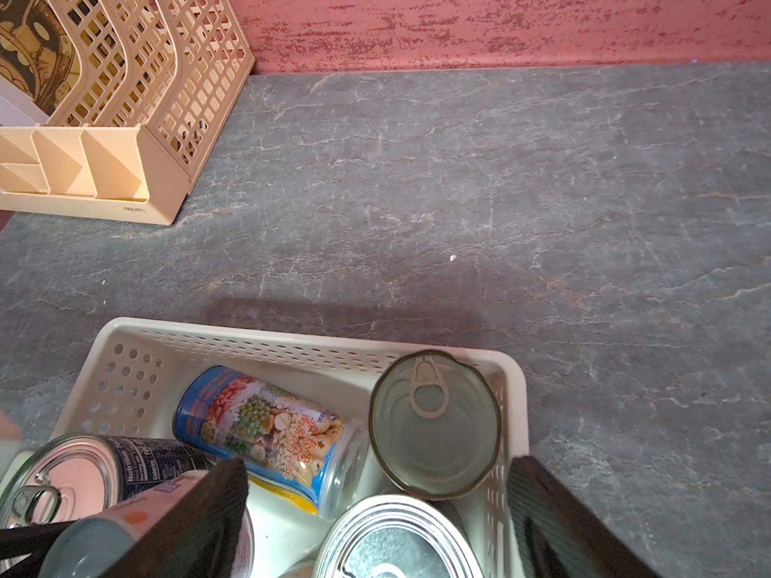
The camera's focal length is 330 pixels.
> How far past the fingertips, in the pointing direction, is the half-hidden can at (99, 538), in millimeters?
21
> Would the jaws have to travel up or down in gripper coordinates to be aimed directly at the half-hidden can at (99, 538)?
down
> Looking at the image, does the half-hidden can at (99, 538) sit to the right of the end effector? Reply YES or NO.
NO
